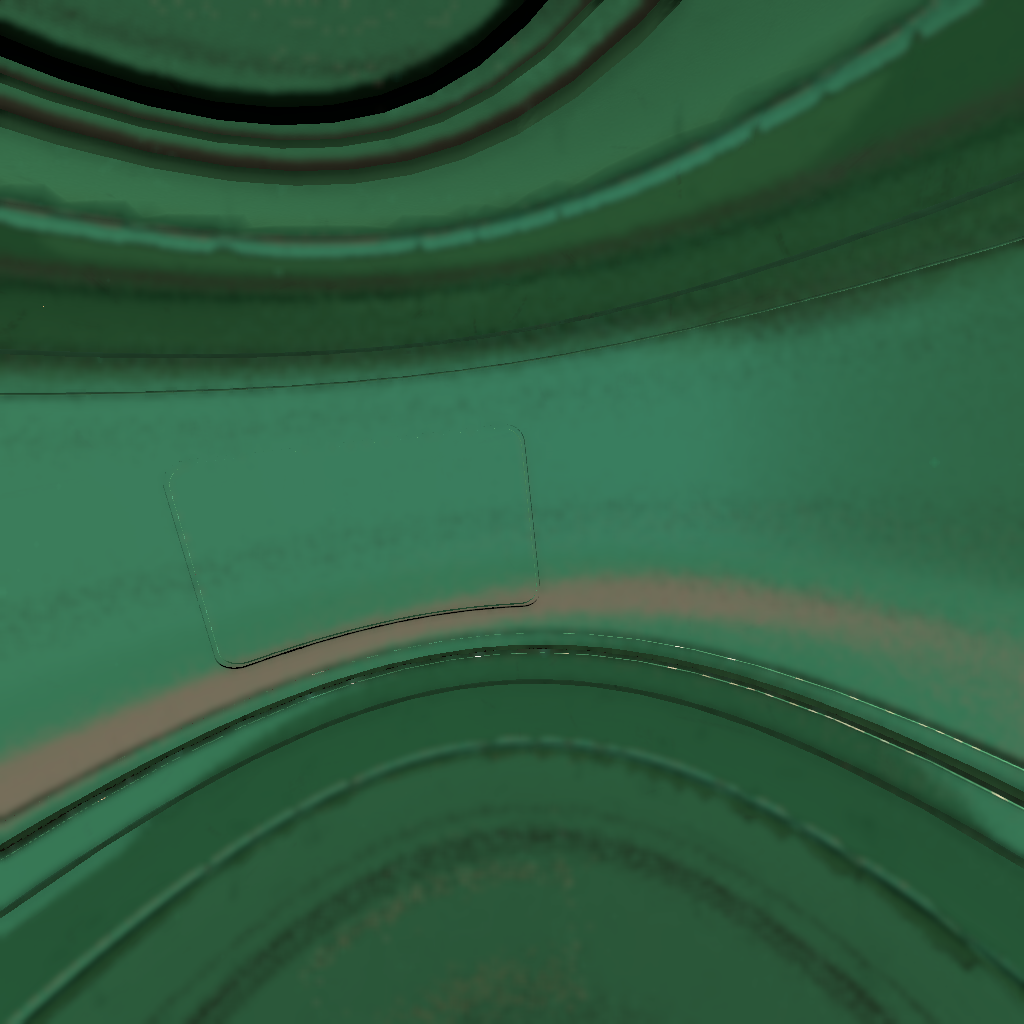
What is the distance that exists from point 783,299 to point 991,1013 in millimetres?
213

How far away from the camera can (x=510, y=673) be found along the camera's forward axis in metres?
0.209

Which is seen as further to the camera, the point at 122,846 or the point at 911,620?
the point at 122,846

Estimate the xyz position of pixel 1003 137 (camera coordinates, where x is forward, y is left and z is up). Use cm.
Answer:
(8.8, -11.1, 8.5)

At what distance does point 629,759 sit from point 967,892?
11.4 centimetres

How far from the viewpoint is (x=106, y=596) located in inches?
5.59

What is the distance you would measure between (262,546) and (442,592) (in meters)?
0.083

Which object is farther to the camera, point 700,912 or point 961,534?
point 700,912

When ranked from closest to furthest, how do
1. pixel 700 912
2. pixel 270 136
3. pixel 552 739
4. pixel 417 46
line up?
pixel 417 46 < pixel 270 136 < pixel 700 912 < pixel 552 739

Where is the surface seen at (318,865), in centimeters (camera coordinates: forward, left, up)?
(16.7, 8.3, -15.2)

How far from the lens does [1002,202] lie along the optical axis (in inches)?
3.53

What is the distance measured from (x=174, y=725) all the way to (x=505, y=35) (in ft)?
0.807

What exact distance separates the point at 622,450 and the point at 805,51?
118mm

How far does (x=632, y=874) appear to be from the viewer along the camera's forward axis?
0.494 feet

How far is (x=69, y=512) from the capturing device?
134 millimetres

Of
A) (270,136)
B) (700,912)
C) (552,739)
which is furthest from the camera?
(552,739)

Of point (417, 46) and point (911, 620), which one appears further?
point (911, 620)

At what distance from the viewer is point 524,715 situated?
0.214 metres

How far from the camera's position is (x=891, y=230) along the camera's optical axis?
0.344ft

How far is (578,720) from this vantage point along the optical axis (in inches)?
8.19

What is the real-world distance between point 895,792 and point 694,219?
0.676 ft

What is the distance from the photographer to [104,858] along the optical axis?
0.144 m

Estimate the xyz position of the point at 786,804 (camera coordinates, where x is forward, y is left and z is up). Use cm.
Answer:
(16.1, -11.4, -12.1)
